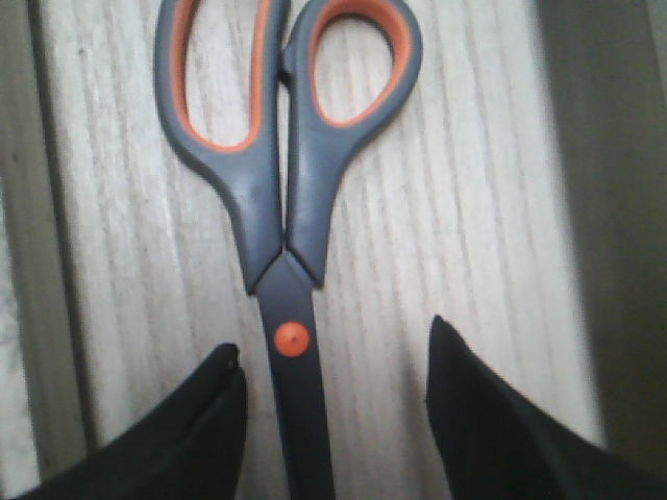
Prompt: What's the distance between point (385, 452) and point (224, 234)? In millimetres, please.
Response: 81 mm

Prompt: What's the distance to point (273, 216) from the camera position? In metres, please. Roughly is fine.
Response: The camera is 0.14 m from point (273, 216).

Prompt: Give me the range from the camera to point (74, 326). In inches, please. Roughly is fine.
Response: It's 5 in away.

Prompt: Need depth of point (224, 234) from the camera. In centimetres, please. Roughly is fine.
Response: Around 15 cm.

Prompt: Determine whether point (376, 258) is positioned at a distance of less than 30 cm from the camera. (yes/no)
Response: Yes

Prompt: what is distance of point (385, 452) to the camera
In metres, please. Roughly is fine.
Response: Looks like 0.16 m.

